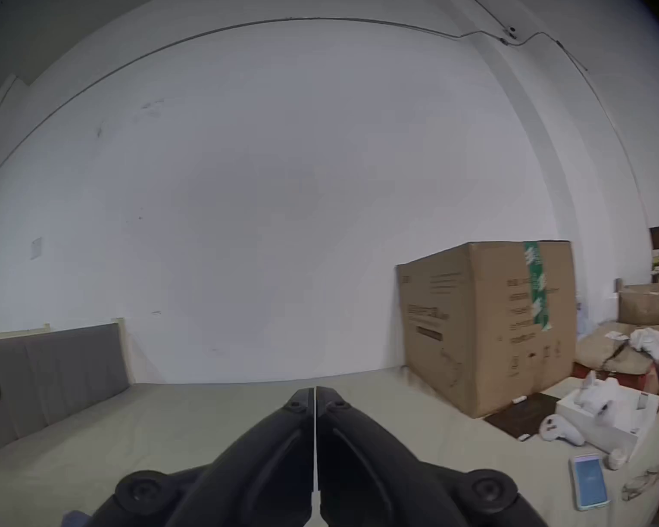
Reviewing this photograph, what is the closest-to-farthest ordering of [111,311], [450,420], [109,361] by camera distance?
[450,420] → [109,361] → [111,311]

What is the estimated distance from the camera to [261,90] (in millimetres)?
1279

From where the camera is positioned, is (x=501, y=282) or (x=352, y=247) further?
(x=352, y=247)

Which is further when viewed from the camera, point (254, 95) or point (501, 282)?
point (254, 95)

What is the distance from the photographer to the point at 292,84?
1.30 m

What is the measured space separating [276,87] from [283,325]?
144.3cm

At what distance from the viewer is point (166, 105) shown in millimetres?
1224

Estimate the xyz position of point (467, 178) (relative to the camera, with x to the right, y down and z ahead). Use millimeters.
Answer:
(841, -531, 1298)

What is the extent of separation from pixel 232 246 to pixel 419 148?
3.861ft

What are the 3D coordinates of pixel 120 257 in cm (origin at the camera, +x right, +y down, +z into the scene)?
(-120.1, -7.1, 107.7)

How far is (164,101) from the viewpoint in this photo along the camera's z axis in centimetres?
122.8

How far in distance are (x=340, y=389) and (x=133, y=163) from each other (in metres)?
1.77

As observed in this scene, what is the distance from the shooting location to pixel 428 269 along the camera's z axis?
2.808 ft

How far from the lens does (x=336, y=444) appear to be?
0.07m

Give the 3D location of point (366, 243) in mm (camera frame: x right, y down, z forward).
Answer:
(185, -101, 1199)

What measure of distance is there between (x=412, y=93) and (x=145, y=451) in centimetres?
220.3

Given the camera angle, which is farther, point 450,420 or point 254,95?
point 254,95

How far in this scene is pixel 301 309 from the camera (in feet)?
3.72

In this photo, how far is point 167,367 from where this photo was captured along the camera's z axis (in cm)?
103.1

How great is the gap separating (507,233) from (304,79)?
160.2 cm

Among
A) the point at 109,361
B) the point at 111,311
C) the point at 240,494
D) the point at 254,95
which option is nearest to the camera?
the point at 240,494

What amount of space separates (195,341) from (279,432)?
4.076 feet

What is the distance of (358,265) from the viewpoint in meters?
1.18
